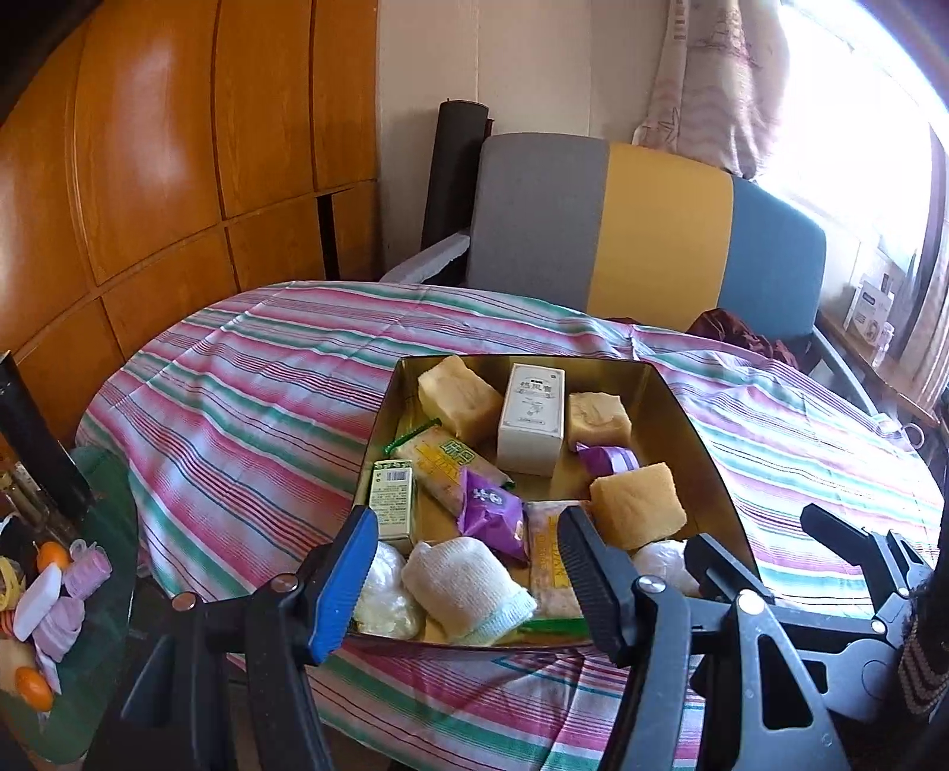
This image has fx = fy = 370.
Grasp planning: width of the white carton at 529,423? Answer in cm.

About 5.1 centimetres.

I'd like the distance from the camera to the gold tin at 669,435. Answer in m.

It's about 0.316 metres away.

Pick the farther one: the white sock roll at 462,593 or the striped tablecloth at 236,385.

The striped tablecloth, it's more distant.

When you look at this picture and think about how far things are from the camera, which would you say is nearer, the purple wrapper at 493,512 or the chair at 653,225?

The nearer one is the purple wrapper.

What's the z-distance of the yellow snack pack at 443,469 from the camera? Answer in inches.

I'd estimate 11.3 inches.

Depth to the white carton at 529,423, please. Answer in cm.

Its depth is about 28.7 centimetres.

